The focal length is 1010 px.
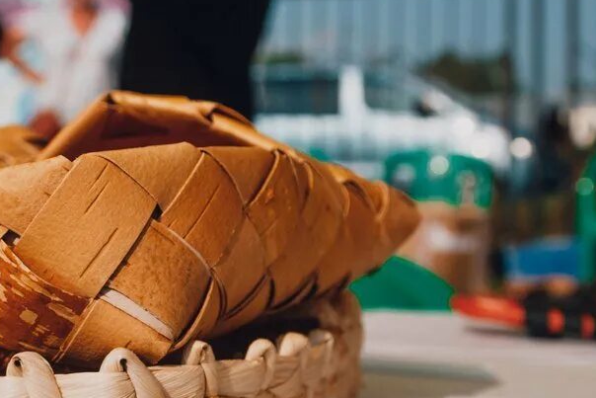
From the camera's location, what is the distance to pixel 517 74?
6083mm

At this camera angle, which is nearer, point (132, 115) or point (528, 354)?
point (132, 115)

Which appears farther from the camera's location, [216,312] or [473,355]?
[473,355]

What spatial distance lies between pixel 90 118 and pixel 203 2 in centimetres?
85

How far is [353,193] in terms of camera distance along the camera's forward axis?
629mm

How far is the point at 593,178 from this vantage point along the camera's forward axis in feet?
12.8

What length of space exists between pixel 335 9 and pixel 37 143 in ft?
18.3

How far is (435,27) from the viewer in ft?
20.1

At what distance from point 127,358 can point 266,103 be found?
560 centimetres

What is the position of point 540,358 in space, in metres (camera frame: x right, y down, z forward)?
(0.24, 0.16, 1.05)

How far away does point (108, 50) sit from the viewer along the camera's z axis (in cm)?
372

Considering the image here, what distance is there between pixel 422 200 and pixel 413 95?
2.36m

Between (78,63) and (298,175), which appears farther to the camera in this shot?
(78,63)

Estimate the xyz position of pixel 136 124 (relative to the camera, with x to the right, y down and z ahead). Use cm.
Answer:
(-9, -4, 58)

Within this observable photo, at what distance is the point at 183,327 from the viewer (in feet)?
1.50

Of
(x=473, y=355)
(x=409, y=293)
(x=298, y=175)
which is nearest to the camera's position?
(x=298, y=175)

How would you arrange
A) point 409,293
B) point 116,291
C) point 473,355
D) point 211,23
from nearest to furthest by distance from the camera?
point 116,291
point 473,355
point 211,23
point 409,293

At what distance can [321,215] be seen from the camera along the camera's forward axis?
1.84 ft

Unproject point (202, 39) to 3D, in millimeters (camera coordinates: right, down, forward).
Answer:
(-127, -214, 1348)

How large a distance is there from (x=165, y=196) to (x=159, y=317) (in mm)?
54

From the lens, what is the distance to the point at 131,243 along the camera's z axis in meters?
0.43

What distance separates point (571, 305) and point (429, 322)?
193mm

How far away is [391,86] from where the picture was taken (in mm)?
6395
